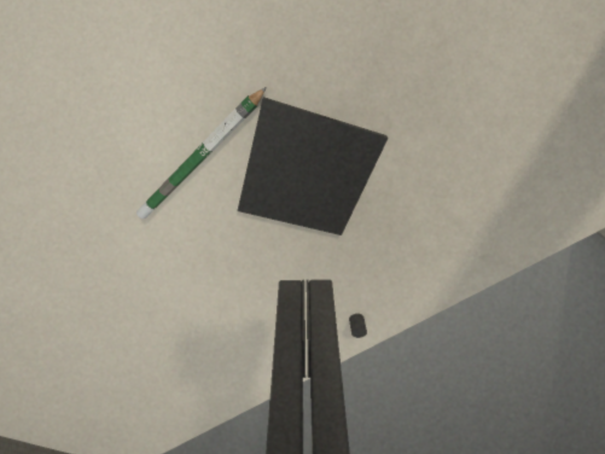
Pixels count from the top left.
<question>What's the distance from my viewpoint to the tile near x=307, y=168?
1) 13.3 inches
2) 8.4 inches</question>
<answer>2)</answer>
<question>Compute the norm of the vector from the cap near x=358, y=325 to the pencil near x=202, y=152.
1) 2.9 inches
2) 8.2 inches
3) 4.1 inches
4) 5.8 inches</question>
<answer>2)</answer>
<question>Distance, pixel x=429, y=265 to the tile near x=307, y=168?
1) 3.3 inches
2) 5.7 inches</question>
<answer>2)</answer>
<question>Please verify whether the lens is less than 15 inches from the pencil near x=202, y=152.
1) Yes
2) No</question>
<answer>1)</answer>
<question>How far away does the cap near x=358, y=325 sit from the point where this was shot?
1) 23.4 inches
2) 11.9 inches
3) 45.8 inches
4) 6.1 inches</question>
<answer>2)</answer>
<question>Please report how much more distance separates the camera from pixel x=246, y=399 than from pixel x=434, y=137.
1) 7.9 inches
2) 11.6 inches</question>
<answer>1)</answer>
